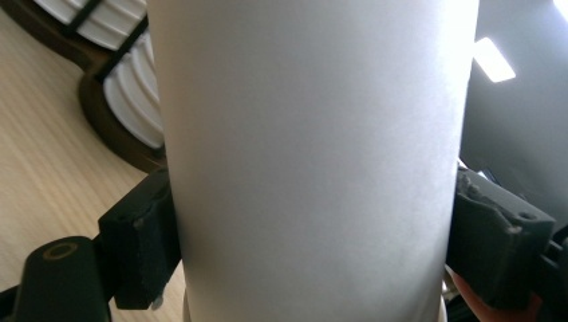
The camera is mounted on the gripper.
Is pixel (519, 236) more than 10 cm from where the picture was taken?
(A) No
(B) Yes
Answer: (A)
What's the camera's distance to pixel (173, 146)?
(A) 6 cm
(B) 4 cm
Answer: (A)
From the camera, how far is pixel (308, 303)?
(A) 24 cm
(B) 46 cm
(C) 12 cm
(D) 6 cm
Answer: (D)
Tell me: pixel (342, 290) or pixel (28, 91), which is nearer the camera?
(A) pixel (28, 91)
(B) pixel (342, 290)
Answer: (B)
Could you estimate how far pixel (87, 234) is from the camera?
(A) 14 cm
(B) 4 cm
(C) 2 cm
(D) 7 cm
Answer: (A)
